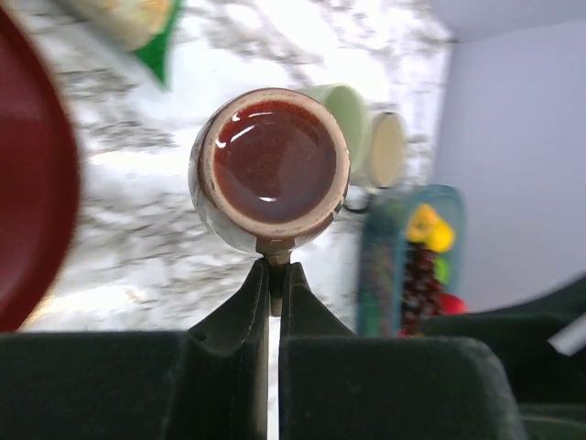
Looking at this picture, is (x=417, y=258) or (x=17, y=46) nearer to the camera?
(x=17, y=46)

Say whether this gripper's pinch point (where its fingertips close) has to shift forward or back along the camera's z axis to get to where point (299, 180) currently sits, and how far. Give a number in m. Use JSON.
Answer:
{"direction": "back", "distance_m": 0.040}

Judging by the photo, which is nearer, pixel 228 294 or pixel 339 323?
pixel 339 323

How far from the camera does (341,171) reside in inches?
4.38

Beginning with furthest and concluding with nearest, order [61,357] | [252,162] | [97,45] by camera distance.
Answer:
[97,45] > [252,162] > [61,357]

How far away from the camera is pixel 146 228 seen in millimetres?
311

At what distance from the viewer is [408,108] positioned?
0.619 m

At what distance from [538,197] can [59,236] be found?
0.724m

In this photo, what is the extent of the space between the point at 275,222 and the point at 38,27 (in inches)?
9.76

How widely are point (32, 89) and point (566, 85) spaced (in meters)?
0.770

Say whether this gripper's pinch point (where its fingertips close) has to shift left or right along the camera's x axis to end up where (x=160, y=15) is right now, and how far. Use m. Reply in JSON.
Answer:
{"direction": "left", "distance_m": 0.079}

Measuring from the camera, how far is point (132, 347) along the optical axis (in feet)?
0.111

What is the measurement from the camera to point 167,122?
0.310 meters

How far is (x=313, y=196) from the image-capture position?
0.355 feet

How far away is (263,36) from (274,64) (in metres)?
0.030

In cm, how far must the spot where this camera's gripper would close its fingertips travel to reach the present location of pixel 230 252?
24.0

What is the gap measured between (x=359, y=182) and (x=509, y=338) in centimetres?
24.1

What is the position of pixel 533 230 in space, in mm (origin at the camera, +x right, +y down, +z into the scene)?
(432, 11, 645)

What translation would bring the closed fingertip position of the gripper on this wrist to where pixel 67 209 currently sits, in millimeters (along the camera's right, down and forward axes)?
(-153, -29, 98)

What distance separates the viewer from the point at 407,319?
53.7 cm

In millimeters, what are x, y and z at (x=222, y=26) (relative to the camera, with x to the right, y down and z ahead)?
(-68, -187, 336)

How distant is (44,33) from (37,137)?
70mm

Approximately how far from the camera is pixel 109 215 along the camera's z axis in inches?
11.28

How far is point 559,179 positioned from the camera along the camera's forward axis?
2.040ft

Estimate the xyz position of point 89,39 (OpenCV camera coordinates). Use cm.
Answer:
(-15.0, -13.4, 25.8)

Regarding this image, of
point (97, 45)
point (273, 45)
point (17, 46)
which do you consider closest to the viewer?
point (17, 46)

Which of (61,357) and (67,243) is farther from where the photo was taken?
(67,243)
